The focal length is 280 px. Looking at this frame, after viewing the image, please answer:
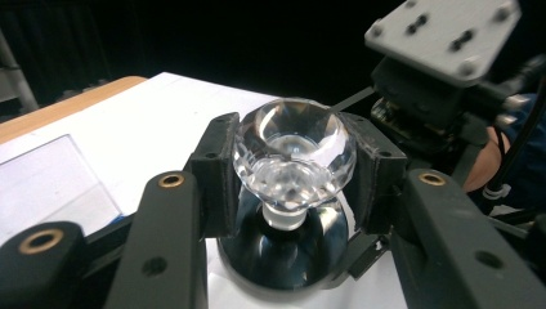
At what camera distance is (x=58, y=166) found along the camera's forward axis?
21.6 cm

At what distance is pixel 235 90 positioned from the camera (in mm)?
542

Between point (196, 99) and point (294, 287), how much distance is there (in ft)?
1.486

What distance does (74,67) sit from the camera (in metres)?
1.931

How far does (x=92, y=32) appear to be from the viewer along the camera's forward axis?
198.4 cm

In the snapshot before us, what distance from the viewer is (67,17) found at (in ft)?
6.019

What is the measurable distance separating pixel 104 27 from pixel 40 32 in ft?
2.568

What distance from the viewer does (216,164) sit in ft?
0.252

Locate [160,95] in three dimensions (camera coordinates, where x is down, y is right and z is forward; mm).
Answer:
(-107, -204, 503)

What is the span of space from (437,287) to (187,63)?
1426mm

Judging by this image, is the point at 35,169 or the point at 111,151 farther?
the point at 111,151

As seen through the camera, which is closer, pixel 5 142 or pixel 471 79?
pixel 471 79

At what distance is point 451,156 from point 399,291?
0.124 metres

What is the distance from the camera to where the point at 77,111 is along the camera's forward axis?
1.500 ft

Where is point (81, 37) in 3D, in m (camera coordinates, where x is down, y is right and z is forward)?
(-0.818, -1.338, 1.934)

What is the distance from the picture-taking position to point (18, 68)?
1.370 m

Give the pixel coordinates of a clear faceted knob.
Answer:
(292, 151)

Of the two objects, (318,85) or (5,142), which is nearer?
(5,142)
